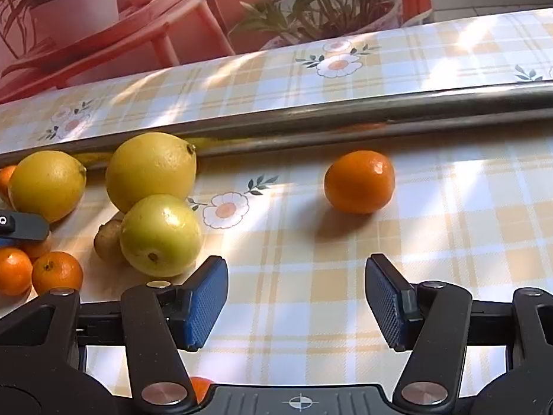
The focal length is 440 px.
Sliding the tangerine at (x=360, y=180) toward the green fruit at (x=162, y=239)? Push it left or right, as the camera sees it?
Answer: left
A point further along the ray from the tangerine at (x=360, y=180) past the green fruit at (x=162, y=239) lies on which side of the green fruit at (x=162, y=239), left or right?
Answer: left
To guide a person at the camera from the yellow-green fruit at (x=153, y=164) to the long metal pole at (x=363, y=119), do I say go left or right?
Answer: right
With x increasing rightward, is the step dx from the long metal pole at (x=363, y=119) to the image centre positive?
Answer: no
